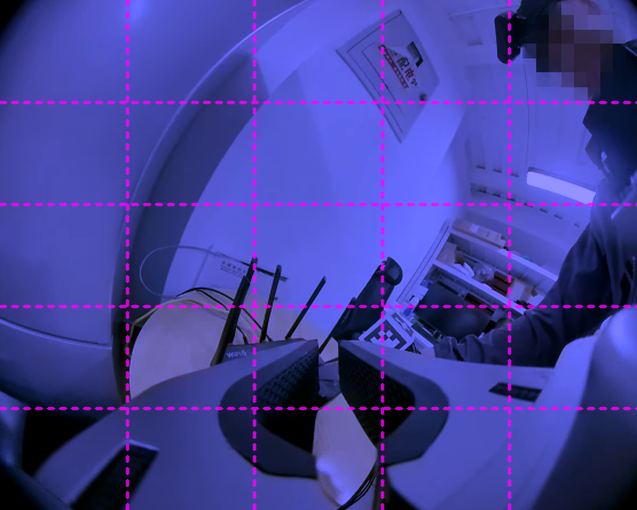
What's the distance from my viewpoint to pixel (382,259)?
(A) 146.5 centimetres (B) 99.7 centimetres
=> B
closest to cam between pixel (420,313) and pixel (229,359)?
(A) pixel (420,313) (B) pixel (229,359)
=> B
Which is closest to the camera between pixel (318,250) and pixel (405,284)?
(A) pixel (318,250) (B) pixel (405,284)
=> A
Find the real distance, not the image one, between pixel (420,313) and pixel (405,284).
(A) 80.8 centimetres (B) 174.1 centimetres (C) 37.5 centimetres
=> C
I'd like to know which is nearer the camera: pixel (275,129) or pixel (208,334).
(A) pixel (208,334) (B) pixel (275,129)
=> A
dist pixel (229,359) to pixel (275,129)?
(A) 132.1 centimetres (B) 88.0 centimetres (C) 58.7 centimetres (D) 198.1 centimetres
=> C
